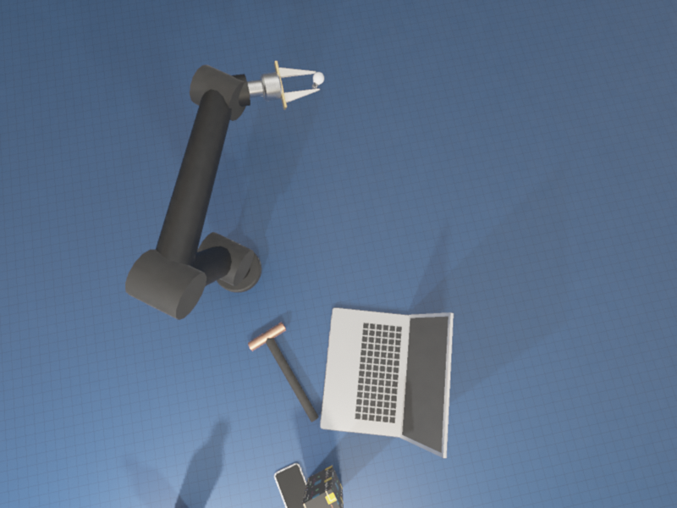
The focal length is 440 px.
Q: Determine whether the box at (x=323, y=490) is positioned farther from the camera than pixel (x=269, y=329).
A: No.
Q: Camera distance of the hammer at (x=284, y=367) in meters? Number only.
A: 1.21
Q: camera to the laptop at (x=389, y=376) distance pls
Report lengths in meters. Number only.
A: 1.22
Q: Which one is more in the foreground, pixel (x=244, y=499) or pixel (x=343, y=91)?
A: pixel (x=244, y=499)
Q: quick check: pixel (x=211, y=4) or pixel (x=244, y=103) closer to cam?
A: pixel (x=244, y=103)
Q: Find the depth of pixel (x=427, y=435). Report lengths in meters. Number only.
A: 1.07
